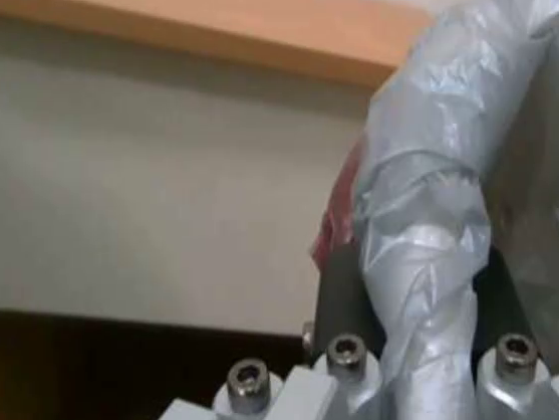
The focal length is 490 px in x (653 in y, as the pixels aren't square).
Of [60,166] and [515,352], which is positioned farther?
[60,166]

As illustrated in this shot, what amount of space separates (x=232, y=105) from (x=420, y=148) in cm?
19.8

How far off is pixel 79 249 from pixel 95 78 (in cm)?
8.4

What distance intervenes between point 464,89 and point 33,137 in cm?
26.6

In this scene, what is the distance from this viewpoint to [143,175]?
12.28 inches

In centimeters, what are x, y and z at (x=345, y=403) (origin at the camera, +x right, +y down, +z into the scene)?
(1.3, 2.7, 9.1)

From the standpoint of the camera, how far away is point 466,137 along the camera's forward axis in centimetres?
10.8

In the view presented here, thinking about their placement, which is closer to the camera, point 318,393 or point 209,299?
point 318,393

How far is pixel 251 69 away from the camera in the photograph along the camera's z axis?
0.937 ft

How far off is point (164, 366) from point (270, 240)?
37.3 cm

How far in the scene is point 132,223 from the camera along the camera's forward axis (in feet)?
1.06

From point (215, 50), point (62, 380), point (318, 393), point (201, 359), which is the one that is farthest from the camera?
point (201, 359)

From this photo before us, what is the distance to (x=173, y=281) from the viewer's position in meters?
0.34

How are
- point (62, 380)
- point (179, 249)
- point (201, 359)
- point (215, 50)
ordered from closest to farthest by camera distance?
point (215, 50), point (179, 249), point (62, 380), point (201, 359)

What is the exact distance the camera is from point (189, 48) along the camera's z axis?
27.2 cm

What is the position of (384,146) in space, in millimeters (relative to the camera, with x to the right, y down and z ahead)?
(25, -11, 116)

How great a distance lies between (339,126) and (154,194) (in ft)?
0.39

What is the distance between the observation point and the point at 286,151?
307mm

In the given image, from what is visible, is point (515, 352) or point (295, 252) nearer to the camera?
point (515, 352)

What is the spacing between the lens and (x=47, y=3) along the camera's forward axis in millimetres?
268

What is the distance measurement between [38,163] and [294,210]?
0.15 m

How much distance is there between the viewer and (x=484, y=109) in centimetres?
10.8

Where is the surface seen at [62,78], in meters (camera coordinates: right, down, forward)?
(-0.117, -0.053, 0.292)
